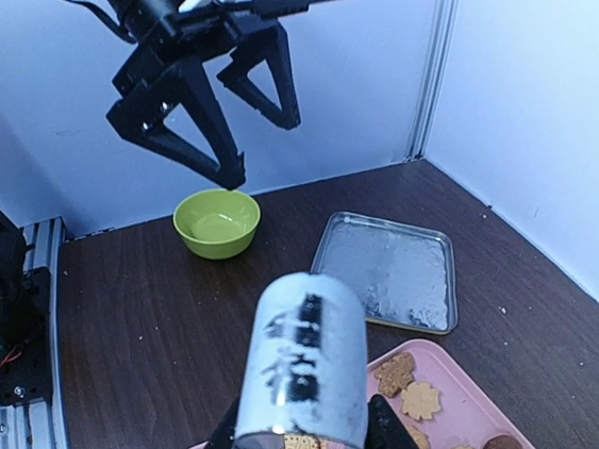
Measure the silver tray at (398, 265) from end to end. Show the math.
Actual size: about 19.2 cm
Endpoints: (315, 257), (455, 287)
Size in pixels = sqrt((455 - 315)^2 + (287 - 257)^2) = 143 px
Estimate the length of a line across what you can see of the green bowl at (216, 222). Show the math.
Actual size: about 11.0 cm
Endpoints: (173, 224), (258, 224)
Size in pixels = 258 - 173 = 85 px
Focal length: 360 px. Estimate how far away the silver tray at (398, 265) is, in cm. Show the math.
Distance = focal length * actual size / size in pixels = 360 * 19.2 / 143 = 48.3 cm
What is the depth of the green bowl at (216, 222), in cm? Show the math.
Distance = focal length * actual size / size in pixels = 360 * 11.0 / 85 = 46.6 cm
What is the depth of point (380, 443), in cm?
6.7
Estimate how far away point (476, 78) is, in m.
0.595
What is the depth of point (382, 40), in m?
0.586
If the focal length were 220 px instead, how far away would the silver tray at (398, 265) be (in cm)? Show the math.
Distance = focal length * actual size / size in pixels = 220 * 19.2 / 143 = 29.5 cm
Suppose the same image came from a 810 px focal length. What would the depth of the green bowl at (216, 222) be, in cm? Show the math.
Distance = focal length * actual size / size in pixels = 810 * 11.0 / 85 = 104.8 cm
